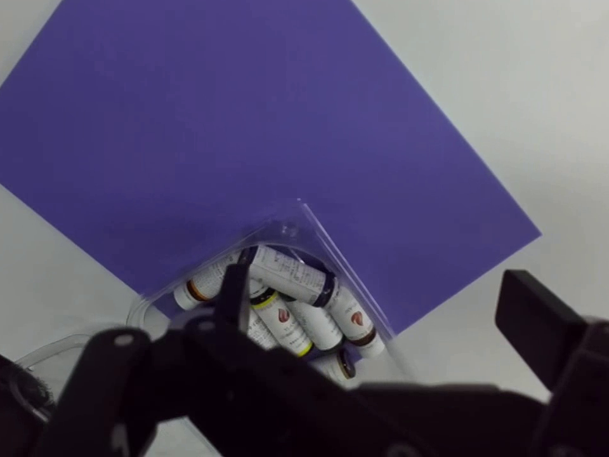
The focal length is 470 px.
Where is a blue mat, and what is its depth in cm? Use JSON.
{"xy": [261, 113], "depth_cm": 30.1}
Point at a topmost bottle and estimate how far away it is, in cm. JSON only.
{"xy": [289, 273], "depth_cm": 30.1}
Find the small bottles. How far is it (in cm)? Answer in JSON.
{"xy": [284, 323], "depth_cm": 34.6}
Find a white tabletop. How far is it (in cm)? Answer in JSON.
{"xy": [597, 127], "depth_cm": 29.5}
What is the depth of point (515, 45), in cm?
27.6
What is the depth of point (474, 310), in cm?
36.1
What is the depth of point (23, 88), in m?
0.303
